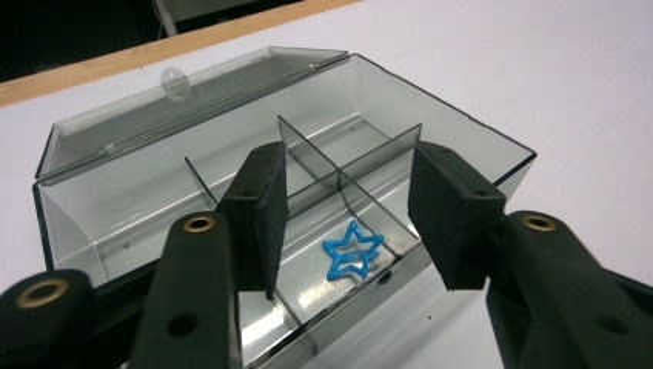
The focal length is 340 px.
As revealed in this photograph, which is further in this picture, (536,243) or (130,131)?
(130,131)

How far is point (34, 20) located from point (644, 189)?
6.439 feet

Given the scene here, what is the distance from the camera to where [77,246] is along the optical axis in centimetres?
15.2

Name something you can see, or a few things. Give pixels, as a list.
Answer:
- clear box [464, 129]

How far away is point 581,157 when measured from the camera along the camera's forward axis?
0.21 meters

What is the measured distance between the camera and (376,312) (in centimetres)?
14.8

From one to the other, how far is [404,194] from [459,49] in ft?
0.63

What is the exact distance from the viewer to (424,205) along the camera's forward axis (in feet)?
0.32

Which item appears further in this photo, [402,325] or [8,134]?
[8,134]

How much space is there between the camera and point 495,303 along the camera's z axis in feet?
0.25

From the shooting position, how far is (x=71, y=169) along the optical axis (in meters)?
0.16

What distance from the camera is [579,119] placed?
233 millimetres

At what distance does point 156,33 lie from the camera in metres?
1.59

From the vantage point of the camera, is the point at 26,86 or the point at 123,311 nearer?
the point at 123,311

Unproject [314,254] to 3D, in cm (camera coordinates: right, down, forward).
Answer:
(-0.6, 3.5, 16.6)

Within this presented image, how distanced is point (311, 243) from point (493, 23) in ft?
1.05

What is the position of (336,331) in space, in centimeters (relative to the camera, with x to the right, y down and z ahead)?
(0.4, 5.5, 12.4)

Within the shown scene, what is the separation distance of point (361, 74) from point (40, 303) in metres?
0.20
